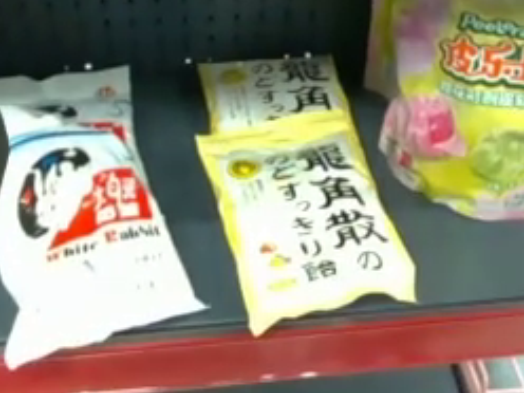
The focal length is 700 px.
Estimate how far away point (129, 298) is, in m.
0.457
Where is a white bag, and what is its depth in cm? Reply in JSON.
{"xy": [70, 233], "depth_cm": 47.7}
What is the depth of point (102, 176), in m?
0.490
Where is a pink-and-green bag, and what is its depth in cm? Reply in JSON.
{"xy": [495, 17], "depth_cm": 47.1}
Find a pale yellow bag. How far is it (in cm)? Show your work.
Pixel: (305, 199)
Edge pixels: (229, 241), (377, 198)
Size in the image = √((377 − 229)² + (241 − 198)²) = 154 px
True size ≈ 11.7 cm
Distance from the camera = focal length × true size / size in the image = 700 × 11.7 / 154 = 53.2 cm
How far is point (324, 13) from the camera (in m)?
0.624
